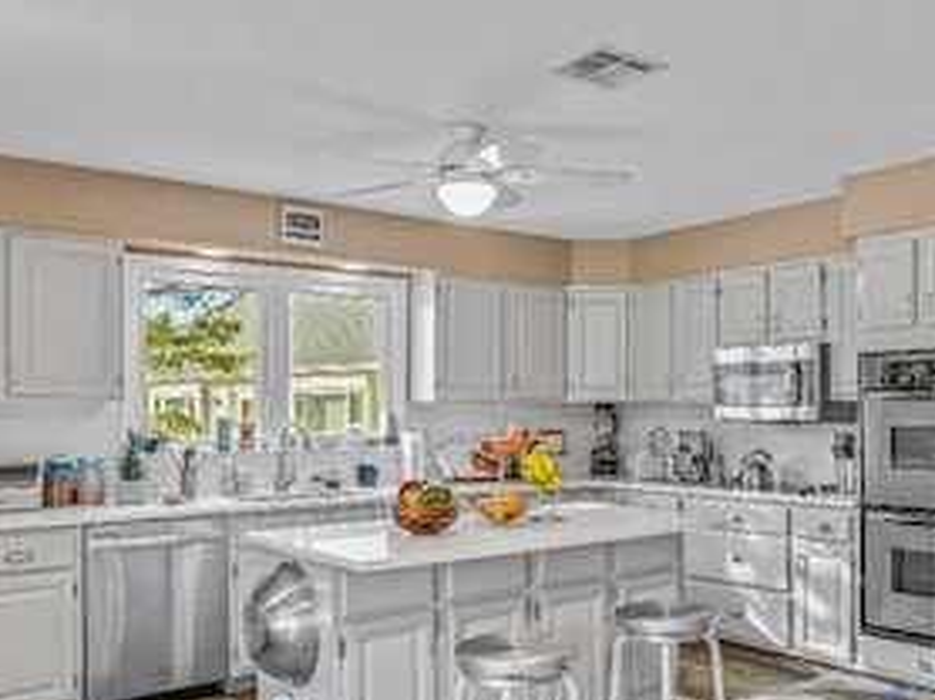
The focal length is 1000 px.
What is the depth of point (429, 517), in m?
3.57
